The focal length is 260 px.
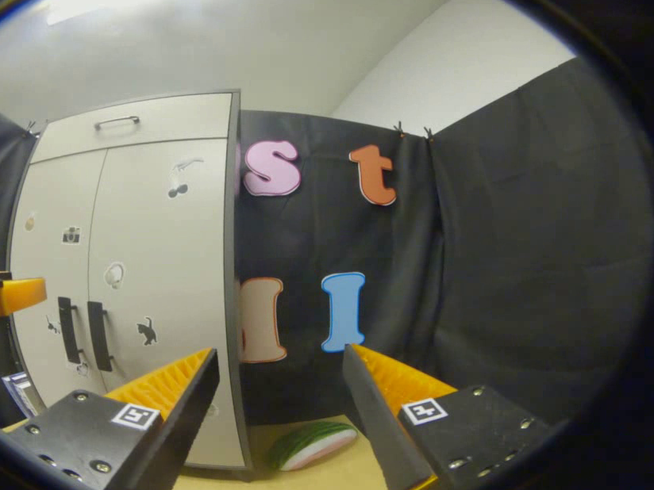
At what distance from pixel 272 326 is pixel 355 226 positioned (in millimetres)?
484

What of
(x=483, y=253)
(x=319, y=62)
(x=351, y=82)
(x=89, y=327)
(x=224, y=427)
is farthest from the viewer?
(x=351, y=82)

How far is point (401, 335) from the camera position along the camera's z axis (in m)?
0.92

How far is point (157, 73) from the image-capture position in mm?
1130

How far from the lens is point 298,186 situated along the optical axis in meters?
0.86

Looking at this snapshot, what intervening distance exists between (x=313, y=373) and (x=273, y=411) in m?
0.24

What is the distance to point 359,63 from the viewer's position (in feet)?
4.61

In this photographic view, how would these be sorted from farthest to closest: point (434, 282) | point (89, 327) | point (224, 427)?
point (434, 282) > point (224, 427) > point (89, 327)

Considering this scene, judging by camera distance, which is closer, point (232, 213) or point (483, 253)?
point (232, 213)

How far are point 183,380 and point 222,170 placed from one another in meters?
0.43

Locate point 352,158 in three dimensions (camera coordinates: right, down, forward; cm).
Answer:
(11.0, -38.5, 95.0)

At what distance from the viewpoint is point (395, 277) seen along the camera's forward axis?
0.94 meters

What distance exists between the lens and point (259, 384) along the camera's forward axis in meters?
0.74

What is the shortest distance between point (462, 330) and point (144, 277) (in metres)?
1.04

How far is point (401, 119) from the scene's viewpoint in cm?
128.1

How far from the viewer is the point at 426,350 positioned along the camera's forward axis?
955 mm

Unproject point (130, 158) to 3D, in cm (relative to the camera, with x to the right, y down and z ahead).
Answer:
(-38.0, -20.2, 36.5)

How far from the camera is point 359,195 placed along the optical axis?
3.066ft

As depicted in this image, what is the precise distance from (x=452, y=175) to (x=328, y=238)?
633 millimetres

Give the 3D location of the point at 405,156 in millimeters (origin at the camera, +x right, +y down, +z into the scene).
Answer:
(370, -441, 1046)

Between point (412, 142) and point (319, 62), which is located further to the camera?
point (319, 62)

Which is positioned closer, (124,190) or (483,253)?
(124,190)

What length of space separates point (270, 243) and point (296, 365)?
49.4 centimetres
